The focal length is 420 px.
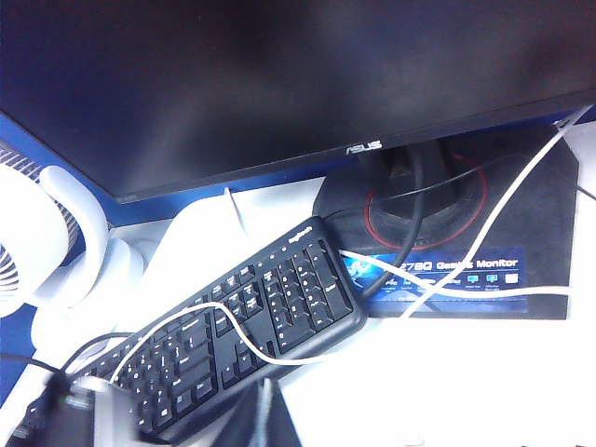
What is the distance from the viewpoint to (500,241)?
363 mm

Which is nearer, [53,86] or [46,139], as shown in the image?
[53,86]

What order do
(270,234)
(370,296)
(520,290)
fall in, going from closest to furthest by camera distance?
(520,290) < (370,296) < (270,234)

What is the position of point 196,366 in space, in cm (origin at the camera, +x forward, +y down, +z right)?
(41.7, 14.2, -10.5)

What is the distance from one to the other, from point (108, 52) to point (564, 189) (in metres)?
0.376

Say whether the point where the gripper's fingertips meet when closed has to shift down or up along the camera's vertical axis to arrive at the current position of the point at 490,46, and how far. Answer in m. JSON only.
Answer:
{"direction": "up", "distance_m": 0.133}

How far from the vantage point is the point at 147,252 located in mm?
696

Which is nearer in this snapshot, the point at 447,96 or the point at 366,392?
the point at 447,96

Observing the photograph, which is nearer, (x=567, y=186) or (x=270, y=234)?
(x=567, y=186)

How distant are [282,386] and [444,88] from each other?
0.285 m

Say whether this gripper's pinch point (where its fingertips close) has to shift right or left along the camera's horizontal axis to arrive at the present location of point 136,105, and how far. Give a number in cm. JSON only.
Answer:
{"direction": "left", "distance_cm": 12.3}

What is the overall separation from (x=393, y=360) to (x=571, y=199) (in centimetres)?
20.0

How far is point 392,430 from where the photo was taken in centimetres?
32.0

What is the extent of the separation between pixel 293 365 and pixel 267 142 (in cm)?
19.3

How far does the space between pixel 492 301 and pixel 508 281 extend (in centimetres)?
2.1

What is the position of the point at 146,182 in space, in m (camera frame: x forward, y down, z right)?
(0.431, -0.041, -0.159)

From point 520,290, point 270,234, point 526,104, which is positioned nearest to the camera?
point 526,104

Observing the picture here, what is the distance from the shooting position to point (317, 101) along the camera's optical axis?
0.291 meters

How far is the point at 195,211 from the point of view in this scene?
649 millimetres

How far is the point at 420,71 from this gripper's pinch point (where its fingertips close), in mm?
217

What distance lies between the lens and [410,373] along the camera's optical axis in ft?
1.112

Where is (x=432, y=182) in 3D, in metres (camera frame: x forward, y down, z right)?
(0.380, -0.035, 0.116)

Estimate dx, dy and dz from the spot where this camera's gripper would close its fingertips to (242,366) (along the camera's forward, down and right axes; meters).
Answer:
(0.289, 0.094, -0.046)

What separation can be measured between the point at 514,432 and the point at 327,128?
0.243 m

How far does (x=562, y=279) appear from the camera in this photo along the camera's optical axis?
1.053 ft

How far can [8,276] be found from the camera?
53.0cm

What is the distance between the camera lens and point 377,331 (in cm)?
37.4
